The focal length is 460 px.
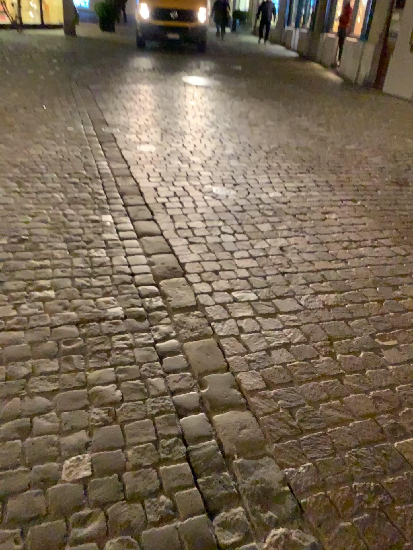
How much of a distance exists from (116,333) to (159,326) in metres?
0.19

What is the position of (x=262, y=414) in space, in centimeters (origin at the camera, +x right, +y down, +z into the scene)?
(20, 51, 160)

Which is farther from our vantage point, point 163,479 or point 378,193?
point 378,193

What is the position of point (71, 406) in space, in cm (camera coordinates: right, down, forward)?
(-45, 46, 154)

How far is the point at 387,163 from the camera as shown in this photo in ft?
14.6

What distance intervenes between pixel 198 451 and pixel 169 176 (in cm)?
255

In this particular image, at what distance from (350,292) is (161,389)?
117cm

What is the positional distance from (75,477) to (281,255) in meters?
1.67

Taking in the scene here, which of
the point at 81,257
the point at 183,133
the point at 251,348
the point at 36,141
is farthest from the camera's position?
the point at 183,133

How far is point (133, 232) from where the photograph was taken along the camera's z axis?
8.98 feet

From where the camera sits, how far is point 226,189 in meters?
3.48

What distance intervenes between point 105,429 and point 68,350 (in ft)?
1.38

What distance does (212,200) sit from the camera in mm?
3273

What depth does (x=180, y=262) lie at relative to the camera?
2.47 meters

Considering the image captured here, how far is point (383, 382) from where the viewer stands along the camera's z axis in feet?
5.84

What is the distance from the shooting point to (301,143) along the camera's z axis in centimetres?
480

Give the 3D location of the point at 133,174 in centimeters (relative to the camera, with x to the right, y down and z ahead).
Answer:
(-57, -75, 360)

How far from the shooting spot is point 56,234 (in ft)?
8.57

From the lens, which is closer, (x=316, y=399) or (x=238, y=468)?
(x=238, y=468)

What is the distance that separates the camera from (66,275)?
2.25m

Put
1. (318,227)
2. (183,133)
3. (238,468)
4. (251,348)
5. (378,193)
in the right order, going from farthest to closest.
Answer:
(183,133)
(378,193)
(318,227)
(251,348)
(238,468)

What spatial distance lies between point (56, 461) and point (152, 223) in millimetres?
1741

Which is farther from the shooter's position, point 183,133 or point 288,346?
point 183,133
